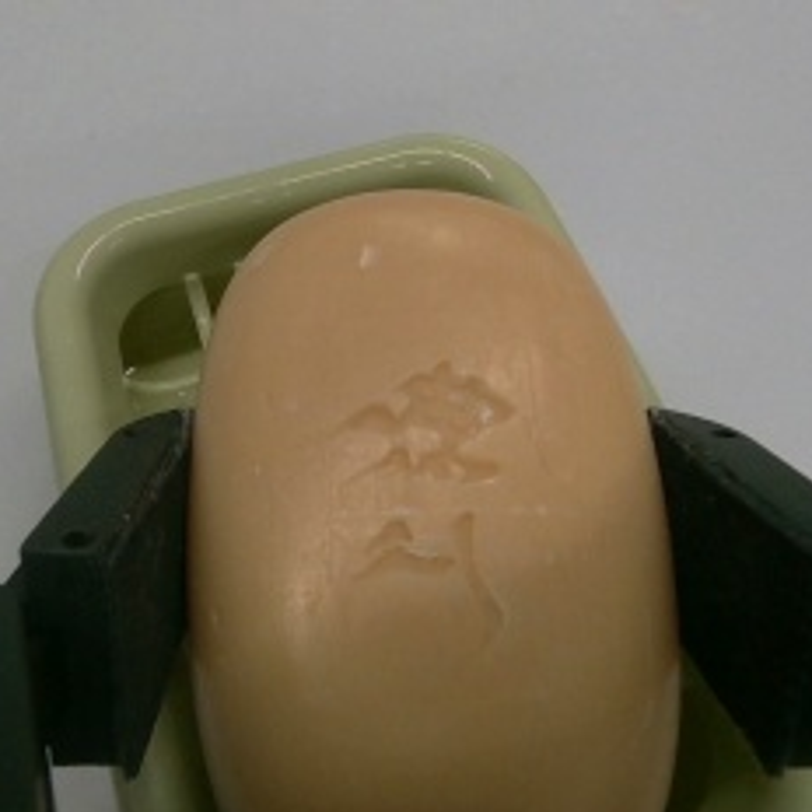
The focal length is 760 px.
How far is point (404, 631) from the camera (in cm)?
7.1
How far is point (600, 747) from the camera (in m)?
0.072
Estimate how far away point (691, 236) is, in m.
0.159
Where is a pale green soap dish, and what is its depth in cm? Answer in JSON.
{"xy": [134, 281], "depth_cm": 12.4}
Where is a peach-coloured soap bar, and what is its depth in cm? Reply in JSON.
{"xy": [435, 645], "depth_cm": 7.1}
